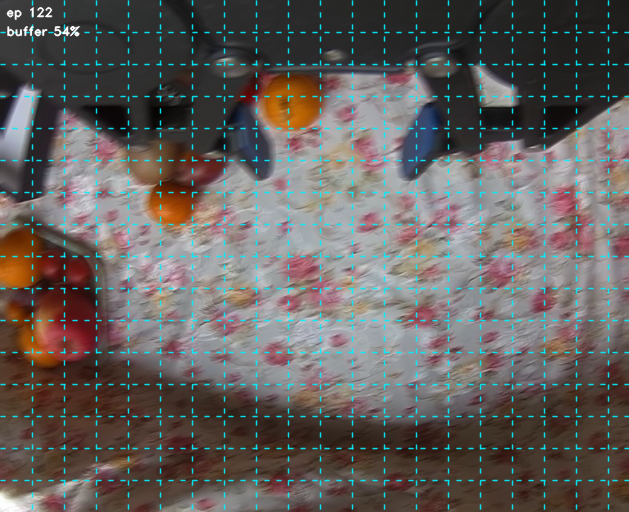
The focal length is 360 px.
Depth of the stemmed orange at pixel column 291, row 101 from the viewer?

216 millimetres

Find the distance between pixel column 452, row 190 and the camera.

245 millimetres

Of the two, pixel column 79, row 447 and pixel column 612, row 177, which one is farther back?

pixel column 79, row 447

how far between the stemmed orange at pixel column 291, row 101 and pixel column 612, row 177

267 millimetres

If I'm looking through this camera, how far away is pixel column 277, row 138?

256 millimetres

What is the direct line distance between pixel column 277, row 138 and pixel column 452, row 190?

136 millimetres

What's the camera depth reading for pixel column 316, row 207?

267 millimetres

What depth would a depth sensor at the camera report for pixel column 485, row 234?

252 millimetres

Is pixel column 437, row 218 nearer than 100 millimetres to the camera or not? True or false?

false

